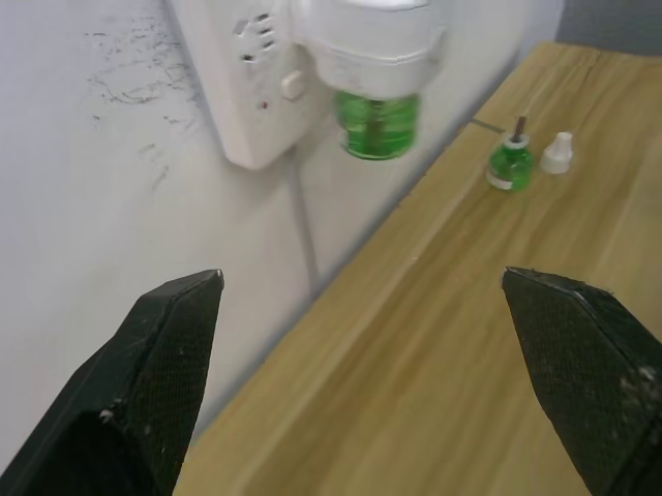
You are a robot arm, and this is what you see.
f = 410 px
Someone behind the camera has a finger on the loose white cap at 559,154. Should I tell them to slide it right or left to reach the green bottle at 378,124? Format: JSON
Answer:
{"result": "left"}
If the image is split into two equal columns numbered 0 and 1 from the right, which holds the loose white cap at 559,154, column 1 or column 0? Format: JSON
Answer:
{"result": "column 0"}
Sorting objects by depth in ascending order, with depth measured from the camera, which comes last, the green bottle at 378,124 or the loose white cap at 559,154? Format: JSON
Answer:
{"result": "the loose white cap"}
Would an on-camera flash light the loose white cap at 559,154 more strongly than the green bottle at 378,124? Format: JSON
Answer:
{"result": "no"}
